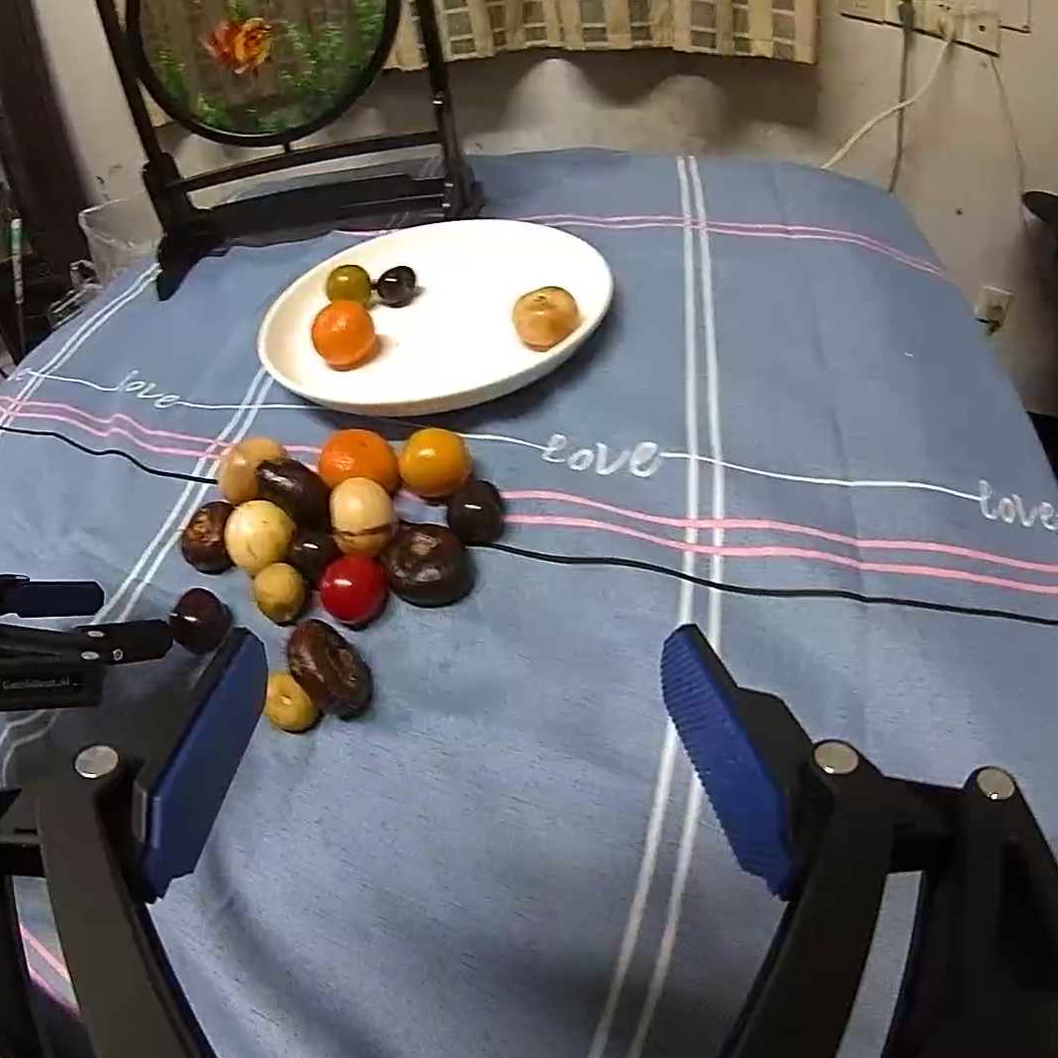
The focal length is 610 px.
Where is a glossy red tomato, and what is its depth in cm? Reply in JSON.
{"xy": [352, 590], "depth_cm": 27.2}
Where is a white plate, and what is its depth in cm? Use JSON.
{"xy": [445, 352], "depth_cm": 41.9}
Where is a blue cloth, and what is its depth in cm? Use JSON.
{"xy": [478, 896], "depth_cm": 18.4}
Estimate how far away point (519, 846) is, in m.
0.196
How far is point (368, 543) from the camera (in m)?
0.287
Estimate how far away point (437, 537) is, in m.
0.289
